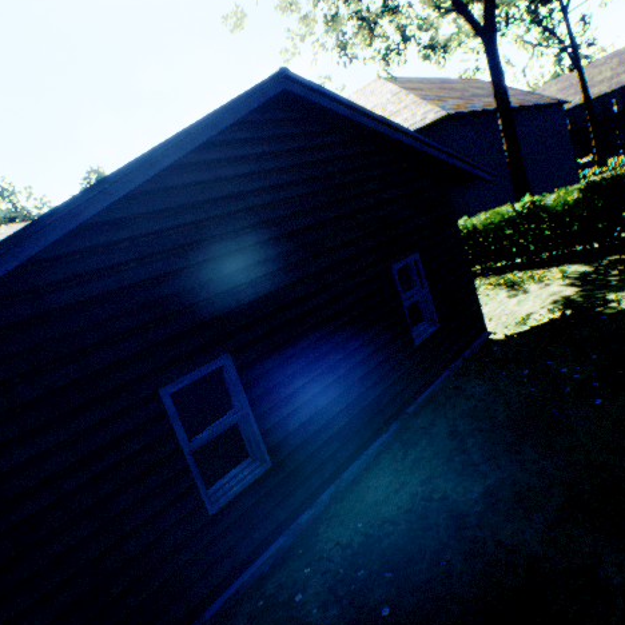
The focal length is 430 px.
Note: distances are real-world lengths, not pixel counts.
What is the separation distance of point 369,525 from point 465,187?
28.2 ft

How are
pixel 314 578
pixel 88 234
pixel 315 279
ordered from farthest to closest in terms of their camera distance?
pixel 315 279
pixel 314 578
pixel 88 234

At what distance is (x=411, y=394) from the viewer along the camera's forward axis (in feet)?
26.4

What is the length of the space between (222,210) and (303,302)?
5.84 feet

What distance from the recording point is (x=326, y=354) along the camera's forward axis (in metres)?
6.52

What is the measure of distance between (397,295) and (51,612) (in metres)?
6.67

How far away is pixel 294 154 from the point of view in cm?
654

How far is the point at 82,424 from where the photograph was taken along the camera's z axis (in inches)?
154

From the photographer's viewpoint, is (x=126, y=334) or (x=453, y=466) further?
(x=453, y=466)

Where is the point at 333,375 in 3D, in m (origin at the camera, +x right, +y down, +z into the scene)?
(0.30, 0.97, 6.57)

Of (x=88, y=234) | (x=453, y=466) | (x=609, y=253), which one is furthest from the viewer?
(x=609, y=253)

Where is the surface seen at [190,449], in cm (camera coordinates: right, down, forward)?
(-139, 155, 469)

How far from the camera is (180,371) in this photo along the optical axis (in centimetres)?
474

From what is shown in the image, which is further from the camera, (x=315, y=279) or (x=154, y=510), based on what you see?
(x=315, y=279)

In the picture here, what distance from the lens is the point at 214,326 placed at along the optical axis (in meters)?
5.13

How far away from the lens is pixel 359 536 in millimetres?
4922

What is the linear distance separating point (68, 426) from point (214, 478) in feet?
14.3

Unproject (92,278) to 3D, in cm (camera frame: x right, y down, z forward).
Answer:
(-224, -35, 415)

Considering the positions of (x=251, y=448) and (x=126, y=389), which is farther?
(x=251, y=448)

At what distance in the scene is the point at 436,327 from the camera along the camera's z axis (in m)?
8.93

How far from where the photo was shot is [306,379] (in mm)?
6154

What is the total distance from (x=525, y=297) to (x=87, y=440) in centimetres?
1065

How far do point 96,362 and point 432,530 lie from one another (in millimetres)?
3799
